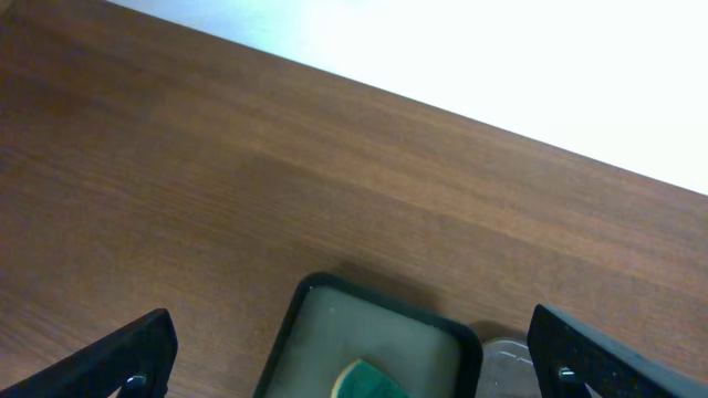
Prompt: wrist view, fingers at the green sponge, up or down?
Response: Down

Prompt: What's the along-axis gap between the gripper tips and the green sponge (cm)?
Response: Roughly 15.0 cm

Prompt: Q: lateral offset of the green sponge from the end effector's fingertips. (Unit: cm)
Response: Right by 0.7 cm

